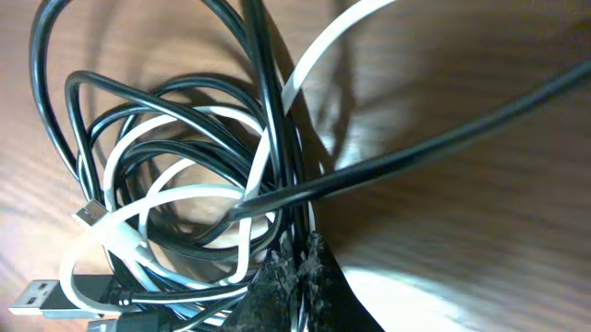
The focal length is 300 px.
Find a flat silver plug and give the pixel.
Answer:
(37, 297)

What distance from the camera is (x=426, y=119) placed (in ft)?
0.245

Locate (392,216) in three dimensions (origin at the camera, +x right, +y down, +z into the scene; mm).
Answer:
(29, 15, 85)

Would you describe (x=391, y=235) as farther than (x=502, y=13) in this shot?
Yes

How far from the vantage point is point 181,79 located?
0.328 ft

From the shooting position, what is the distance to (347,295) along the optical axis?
0.201 ft

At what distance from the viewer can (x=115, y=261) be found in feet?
0.416

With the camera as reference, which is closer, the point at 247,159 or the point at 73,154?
the point at 247,159

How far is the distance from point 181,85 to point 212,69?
0.49 inches

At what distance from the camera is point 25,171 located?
16.9 cm

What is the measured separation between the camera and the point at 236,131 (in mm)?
98

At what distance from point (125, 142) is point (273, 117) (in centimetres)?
6.3

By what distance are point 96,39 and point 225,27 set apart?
0.062 meters

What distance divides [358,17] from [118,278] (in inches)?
5.31

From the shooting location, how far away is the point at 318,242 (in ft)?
0.265

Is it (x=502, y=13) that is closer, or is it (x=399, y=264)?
(x=502, y=13)

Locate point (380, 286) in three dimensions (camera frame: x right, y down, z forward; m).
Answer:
(0.028, 0.038, 0.093)

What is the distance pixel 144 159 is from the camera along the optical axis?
0.111 m
